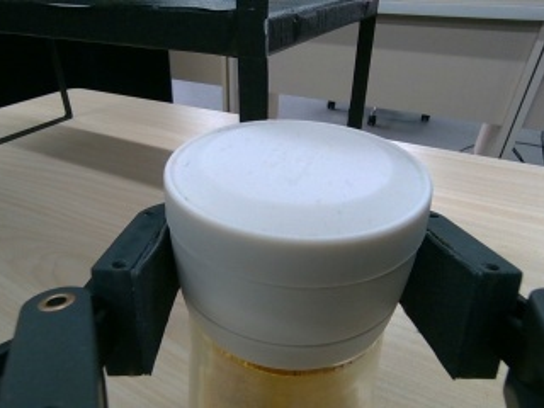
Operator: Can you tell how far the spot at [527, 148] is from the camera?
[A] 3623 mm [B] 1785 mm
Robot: [B] 1785 mm
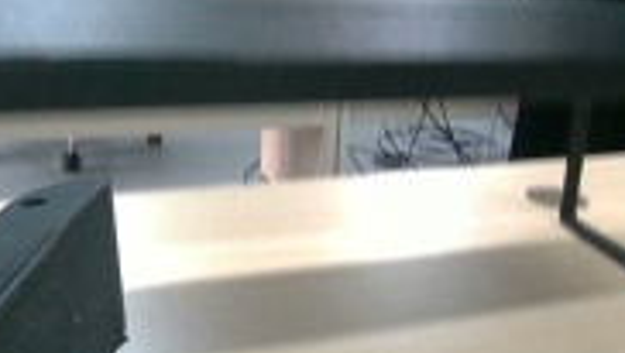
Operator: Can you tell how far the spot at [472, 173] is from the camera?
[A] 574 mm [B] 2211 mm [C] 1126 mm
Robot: [A] 574 mm
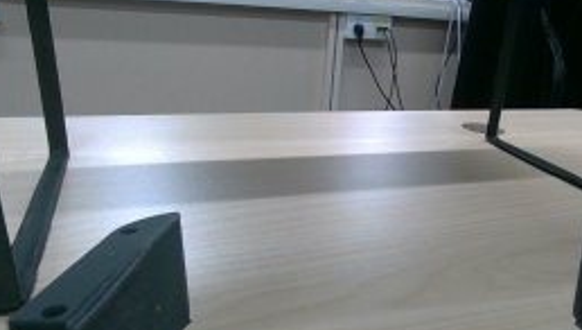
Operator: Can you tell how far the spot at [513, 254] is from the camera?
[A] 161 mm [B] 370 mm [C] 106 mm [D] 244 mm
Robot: [D] 244 mm
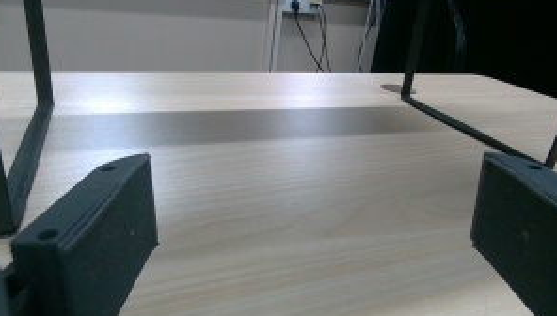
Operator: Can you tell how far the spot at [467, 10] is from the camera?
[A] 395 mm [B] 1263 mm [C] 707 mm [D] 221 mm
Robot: [B] 1263 mm
